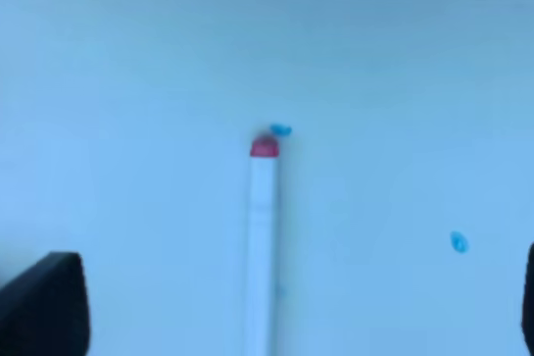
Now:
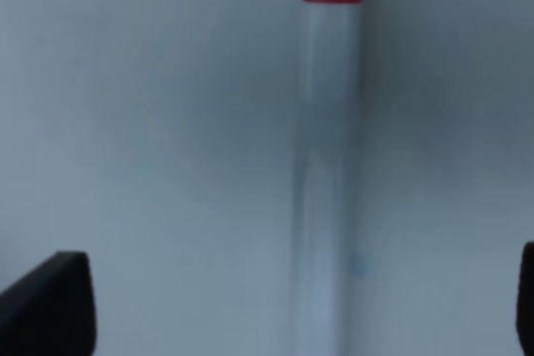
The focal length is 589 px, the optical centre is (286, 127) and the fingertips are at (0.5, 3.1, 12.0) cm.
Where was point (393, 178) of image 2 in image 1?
[300, 241]
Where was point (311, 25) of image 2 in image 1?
[253, 168]
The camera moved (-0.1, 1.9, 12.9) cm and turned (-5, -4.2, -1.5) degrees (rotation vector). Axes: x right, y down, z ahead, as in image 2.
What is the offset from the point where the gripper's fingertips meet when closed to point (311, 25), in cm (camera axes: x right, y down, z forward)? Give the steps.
Same point in image 1: (253, 168)
Lens distortion: small
With the camera's turn undone = (253, 168) rotated by (5, 4.2, 1.5) degrees = (296, 116)
Parallax in y = 116 - 25 = 91 px
Pixels from centre = 116 - 127 = -11 px
Depth = (focal length * move down - pixels from centre * move ahead) / parallax = (589 * 1.9 - (-11) * 12.9) / 91 = (1119.1 - (-141.9)) / 91 = 1261 / 91 = 13.9 cm
Right of the camera = (x - centre x) * depth / focal length = (311 - 286) * 13.9 / 589 = 0.6 cm
Down from the camera = (y - centre y) * depth / focal length = (25 - 127) * 13.9 / 589 = -2.4 cm
Offset = (right, down, depth) - fingertips = (0.6, -2.4, 13.9) - (0.5, 3.1, 12.0) = (0.1, -5.5, 1.9) cm
Would the fingertips close on that exact spot? no
